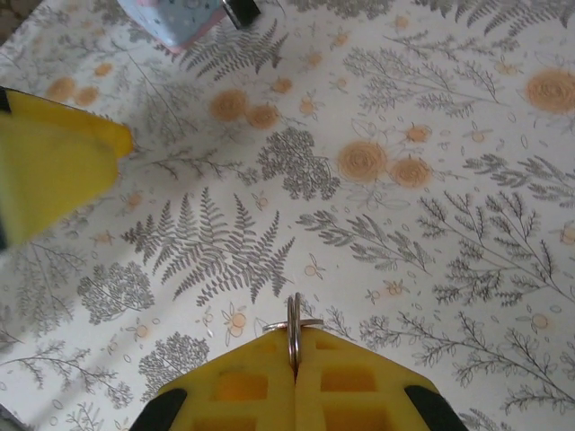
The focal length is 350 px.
camera-to-pixel (130,312) distance: 28.9 cm
measured depth of pixel (216,241): 29.8 cm
estimated depth of pixel (436,213): 27.4 cm
pixel (384,259) camera range: 26.8 cm
